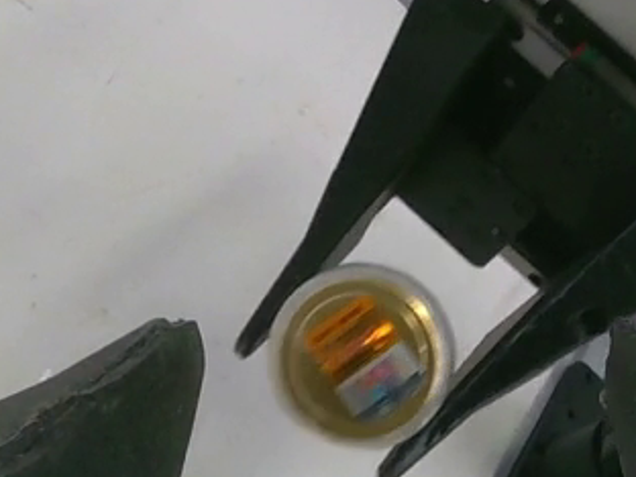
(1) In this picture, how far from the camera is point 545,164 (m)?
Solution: Point 545,164 appears at a camera distance of 0.217 meters.
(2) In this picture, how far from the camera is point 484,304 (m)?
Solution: Point 484,304 appears at a camera distance of 0.565 meters.
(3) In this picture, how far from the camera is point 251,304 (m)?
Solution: Point 251,304 appears at a camera distance of 0.477 meters.
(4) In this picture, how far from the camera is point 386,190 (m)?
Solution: Point 386,190 appears at a camera distance of 0.220 meters.
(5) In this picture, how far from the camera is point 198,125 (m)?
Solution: Point 198,125 appears at a camera distance of 0.522 meters.
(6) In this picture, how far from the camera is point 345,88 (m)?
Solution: Point 345,88 appears at a camera distance of 0.603 meters.
